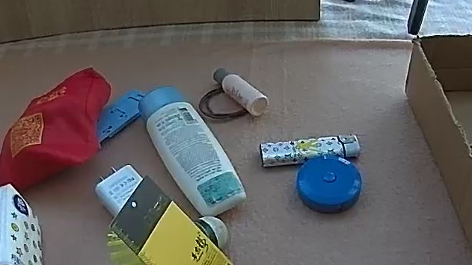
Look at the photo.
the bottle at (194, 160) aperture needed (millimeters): 45
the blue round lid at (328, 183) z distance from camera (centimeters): 34.5
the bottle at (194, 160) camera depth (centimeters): 34.7
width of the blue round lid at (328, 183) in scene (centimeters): 4.9
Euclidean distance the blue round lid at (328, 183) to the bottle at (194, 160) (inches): 4.0
